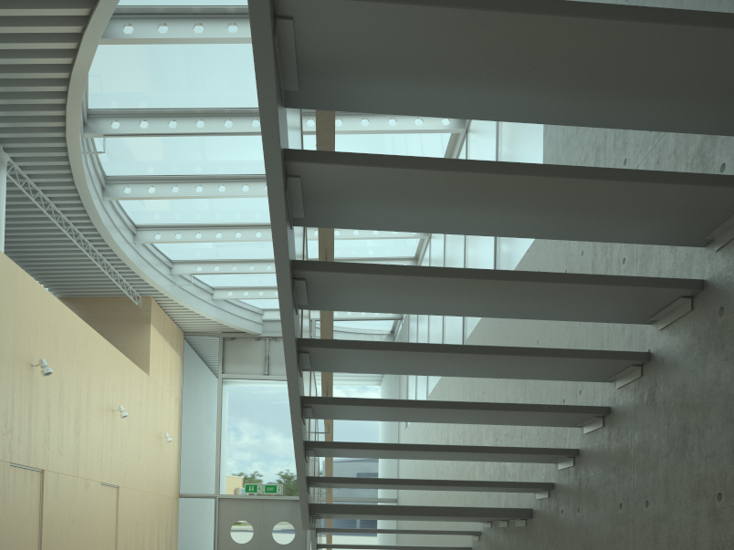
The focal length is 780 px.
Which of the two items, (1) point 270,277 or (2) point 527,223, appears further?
(1) point 270,277

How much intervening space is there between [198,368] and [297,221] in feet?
48.6

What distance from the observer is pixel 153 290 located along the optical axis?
1425 cm

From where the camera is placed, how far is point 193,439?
1666cm

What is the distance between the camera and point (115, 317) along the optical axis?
14.4 meters

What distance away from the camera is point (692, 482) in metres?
2.78

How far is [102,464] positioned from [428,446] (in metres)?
8.22

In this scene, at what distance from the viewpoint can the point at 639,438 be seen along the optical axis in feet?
11.0

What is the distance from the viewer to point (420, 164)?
8.20 ft

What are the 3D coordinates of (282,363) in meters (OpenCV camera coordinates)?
(-1.86, 1.90, 17.31)

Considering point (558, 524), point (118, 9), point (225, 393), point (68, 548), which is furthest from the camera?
point (225, 393)

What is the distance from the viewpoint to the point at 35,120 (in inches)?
333

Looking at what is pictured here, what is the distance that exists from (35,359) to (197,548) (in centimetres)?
849

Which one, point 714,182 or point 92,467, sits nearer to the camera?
point 714,182

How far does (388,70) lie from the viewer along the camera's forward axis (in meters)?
2.34

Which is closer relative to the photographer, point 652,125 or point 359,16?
point 359,16

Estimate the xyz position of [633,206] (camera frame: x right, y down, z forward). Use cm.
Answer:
(87, -21, 268)

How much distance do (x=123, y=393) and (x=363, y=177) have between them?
35.2 ft

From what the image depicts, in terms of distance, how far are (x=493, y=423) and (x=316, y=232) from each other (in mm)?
9169

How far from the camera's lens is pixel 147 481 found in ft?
44.4

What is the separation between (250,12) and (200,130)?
24.8 ft

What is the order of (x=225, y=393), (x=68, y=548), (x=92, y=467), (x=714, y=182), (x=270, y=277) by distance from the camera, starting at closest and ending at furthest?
(x=714, y=182)
(x=68, y=548)
(x=92, y=467)
(x=270, y=277)
(x=225, y=393)

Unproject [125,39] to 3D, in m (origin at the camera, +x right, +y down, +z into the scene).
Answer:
(-2.08, -1.92, 7.72)
